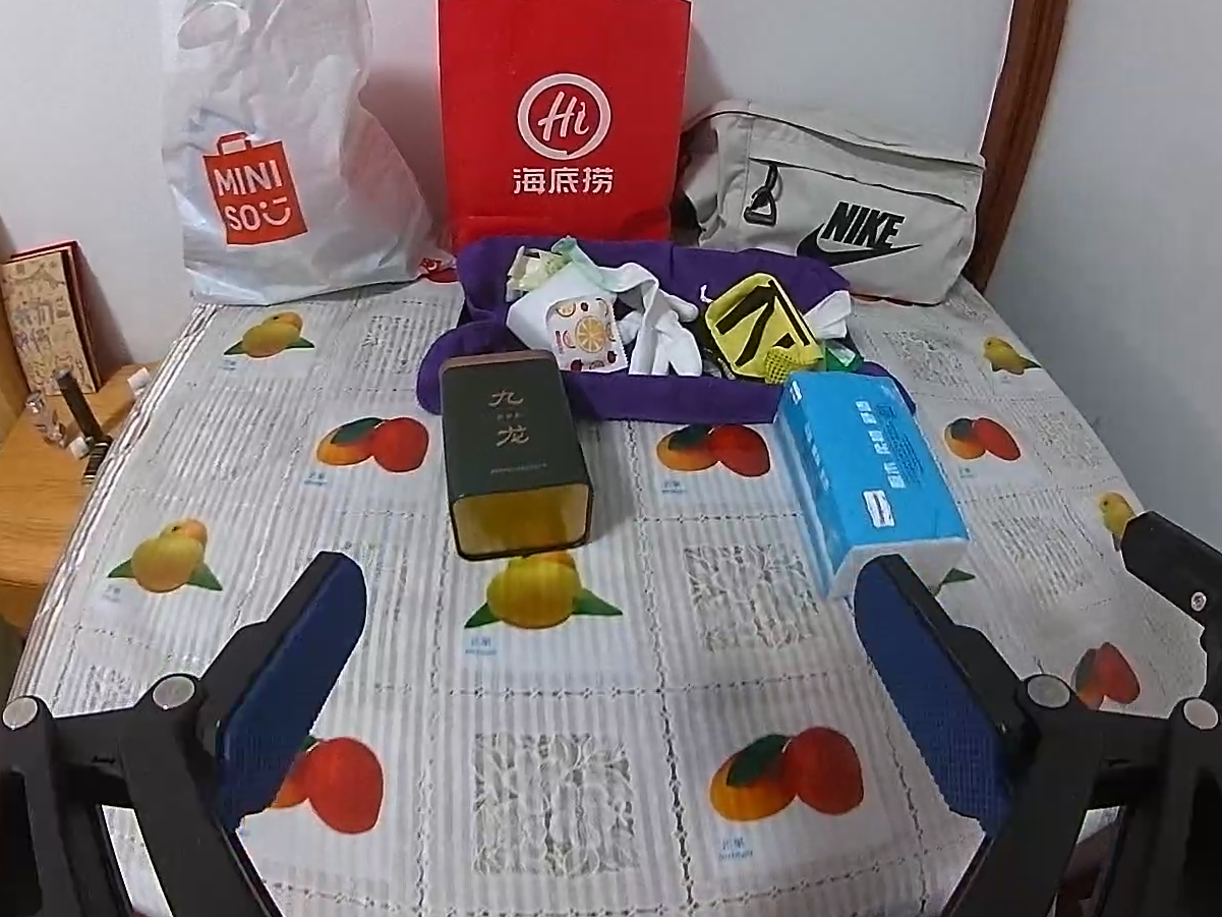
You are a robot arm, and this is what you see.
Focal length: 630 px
[request] From this vantage point, how far off is the yellow pouch @ column 759, row 331, in millimeters?
[reply] 499 millimeters
[request] For my depth test, please say which of the blue tissue pack @ column 866, row 473 and the purple cloth @ column 652, row 397 is the farther object.
[reply] The purple cloth
[request] Please, the length of the dark green tin box @ column 513, row 463, in millimeters?
[reply] 133 millimeters
[request] Need to know the nearer one: the white Miniso bag @ column 274, row 137 or the grey Nike bag @ column 835, row 209.
[reply] The white Miniso bag
[request] Before I do anything, I need to know how wide the dark green tin box @ column 513, row 463 is. In millimeters, please.
[reply] 78 millimeters
[request] Between the white glove @ column 662, row 336 and the fruit-print tablecloth @ column 559, row 779, which is at greater depth?
[reply] The white glove
[request] Compare the dark green tin box @ column 513, row 463 with the red paper bag @ column 559, row 117: which one is closer to the camera?
[reply] The dark green tin box
